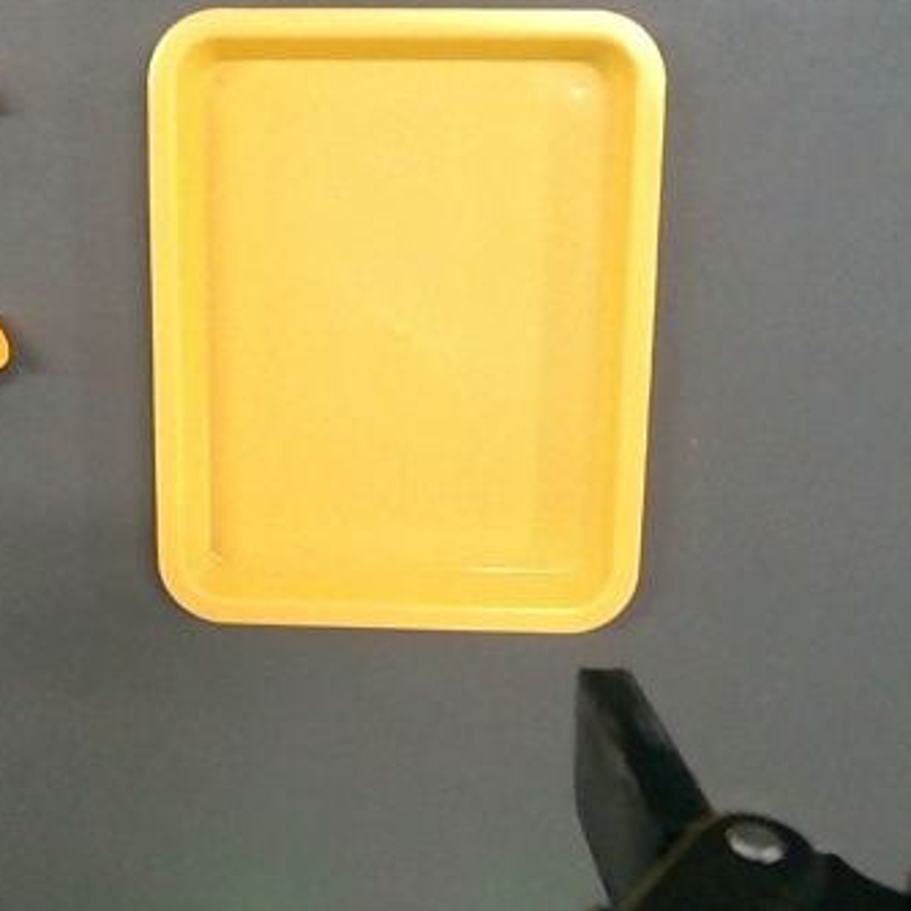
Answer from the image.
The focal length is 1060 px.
* **true width of the yellow tray at (407, 200):** 26.7 centimetres
